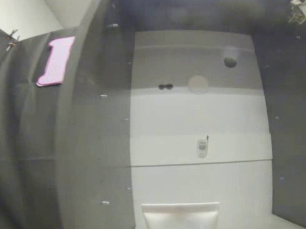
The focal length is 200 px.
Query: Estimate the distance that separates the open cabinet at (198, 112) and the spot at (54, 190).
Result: About 60.0 cm.
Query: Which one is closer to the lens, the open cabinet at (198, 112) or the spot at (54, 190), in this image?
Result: The open cabinet at (198, 112).
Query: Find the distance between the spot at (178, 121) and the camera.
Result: About 43.3 cm.
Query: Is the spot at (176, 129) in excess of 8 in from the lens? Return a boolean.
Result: True
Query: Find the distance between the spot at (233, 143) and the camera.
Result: About 41.0 cm.
